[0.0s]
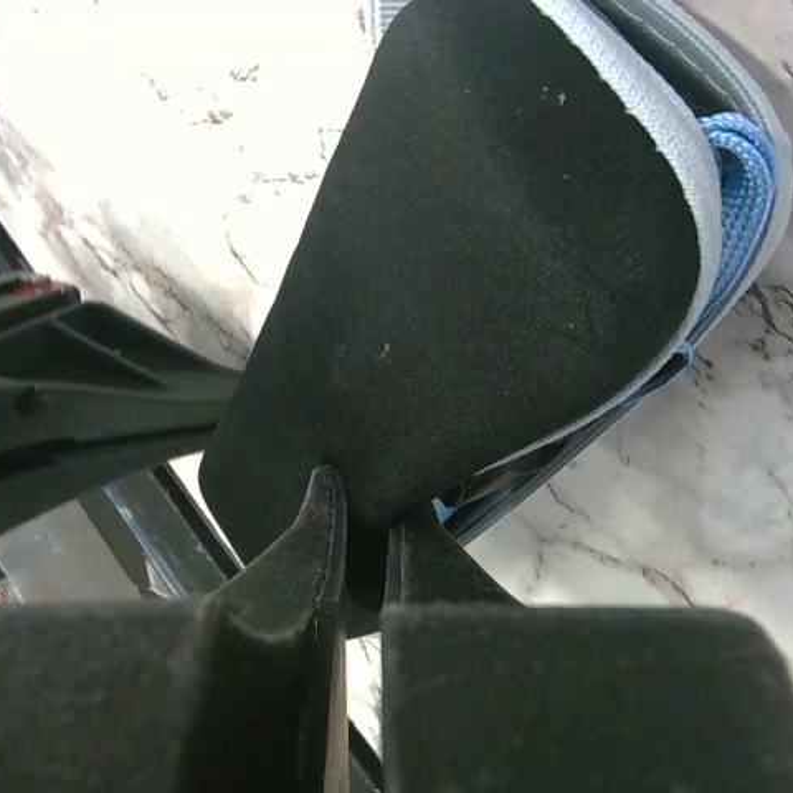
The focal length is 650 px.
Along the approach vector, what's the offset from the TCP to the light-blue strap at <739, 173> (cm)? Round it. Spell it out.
One centimetre.

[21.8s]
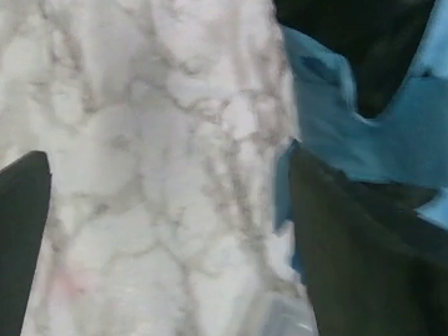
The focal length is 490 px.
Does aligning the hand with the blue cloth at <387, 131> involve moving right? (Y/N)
Y.

